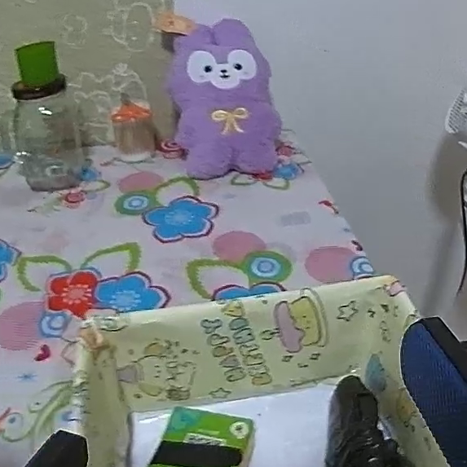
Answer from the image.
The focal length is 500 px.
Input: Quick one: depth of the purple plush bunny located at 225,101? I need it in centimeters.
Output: 62.9 cm.
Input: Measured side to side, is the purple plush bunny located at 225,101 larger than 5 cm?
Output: Yes.
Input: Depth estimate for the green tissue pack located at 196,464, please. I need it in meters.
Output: 0.256 m.
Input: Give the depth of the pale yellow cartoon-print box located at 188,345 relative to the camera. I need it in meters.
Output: 0.291 m.
